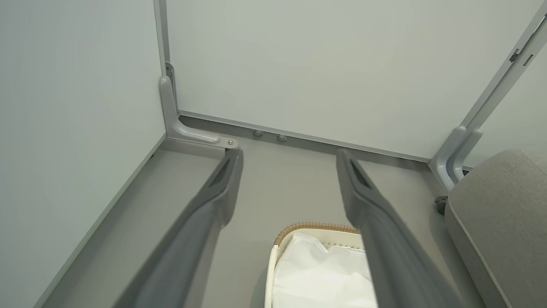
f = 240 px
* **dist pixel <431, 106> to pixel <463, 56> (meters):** 0.16
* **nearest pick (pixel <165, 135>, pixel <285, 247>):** pixel <285, 247>
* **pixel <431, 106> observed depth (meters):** 0.70
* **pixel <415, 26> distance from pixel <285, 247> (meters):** 0.63
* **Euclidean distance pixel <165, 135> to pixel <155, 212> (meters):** 0.22
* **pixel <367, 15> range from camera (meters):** 0.56
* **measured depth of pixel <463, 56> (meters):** 0.60
